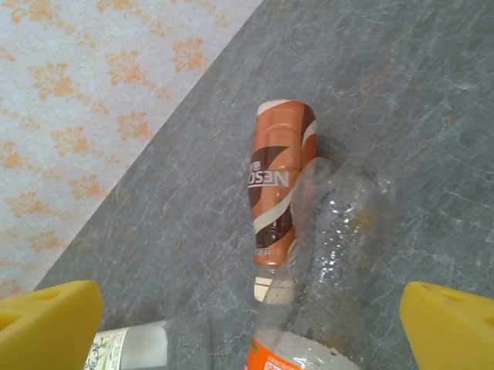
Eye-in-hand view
As seen in the picture, which way should the gripper move horizontally to make room between itself and the orange-label bottle near column 332, row 254?
=> left
In the picture, do the jaws of the gripper sit to the left or to the right of the brown bottle near column 278, row 181?
=> left
To reach the brown bottle near column 278, row 181 in this image, which way should the orange-label bottle near column 332, row 254 go vertically?
=> up
